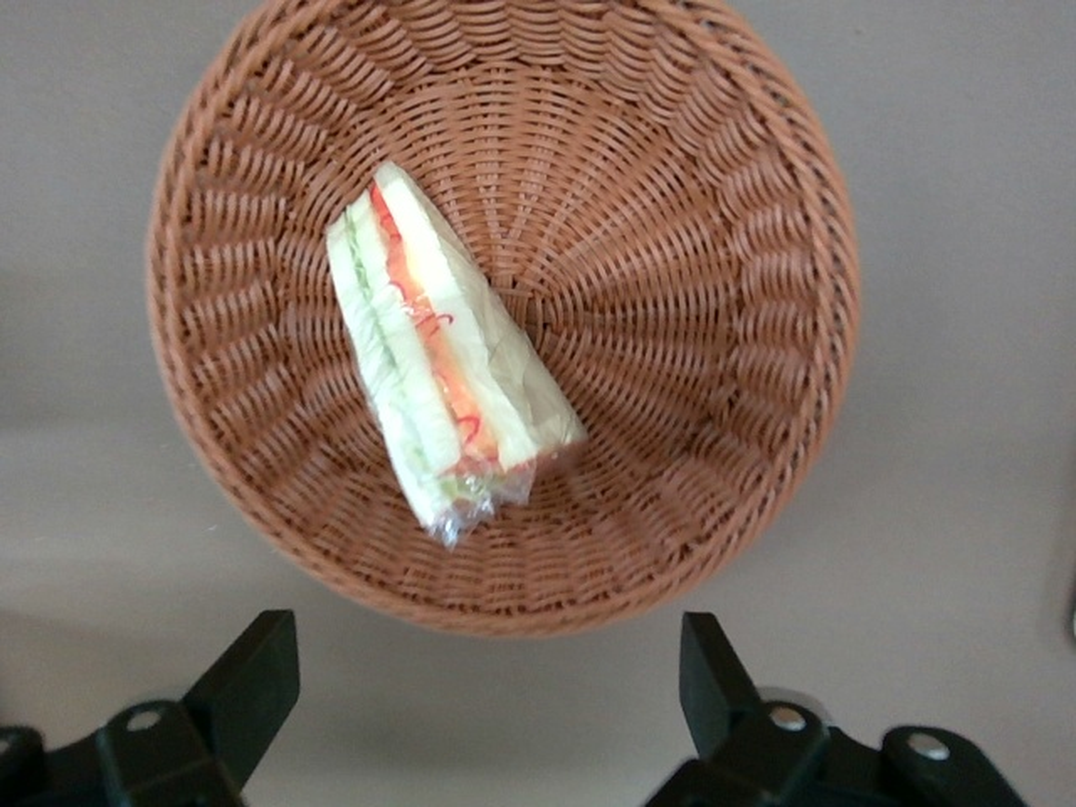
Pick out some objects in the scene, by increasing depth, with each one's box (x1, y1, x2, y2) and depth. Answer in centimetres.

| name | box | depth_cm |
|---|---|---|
| wrapped sandwich | [326, 163, 585, 545] | 22.1 |
| brown wicker basket | [148, 0, 859, 636] | 28.7 |

